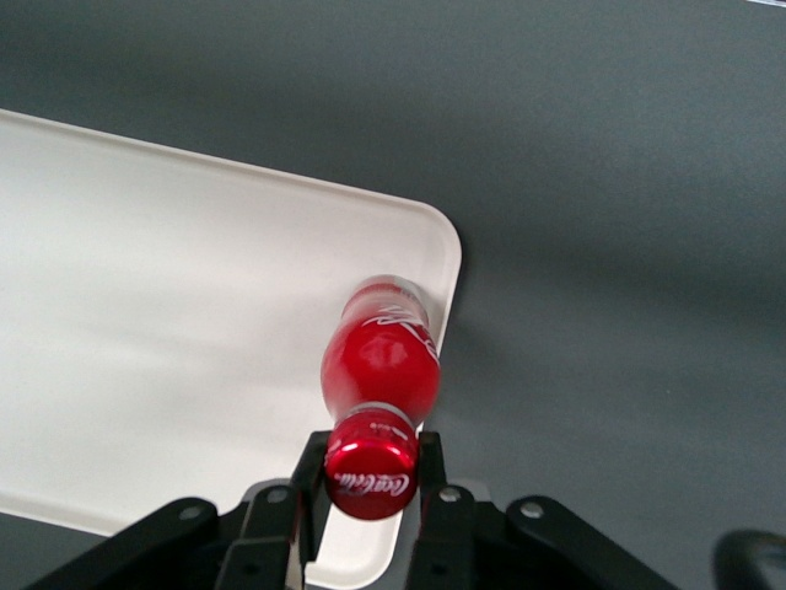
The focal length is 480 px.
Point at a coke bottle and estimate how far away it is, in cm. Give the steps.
Pixel: (381, 363)
Edge pixels: (324, 397), (435, 397)
Apparent size = 435 - 324 = 111 px
Real size: about 4.3 cm
Depth = focal length * real size / apparent size = 480 * 4.3 / 111 = 18.6 cm
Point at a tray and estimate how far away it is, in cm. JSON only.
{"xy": [176, 283], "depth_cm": 32.0}
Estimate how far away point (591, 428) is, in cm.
32.1
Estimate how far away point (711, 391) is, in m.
0.32
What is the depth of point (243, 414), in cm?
32.3
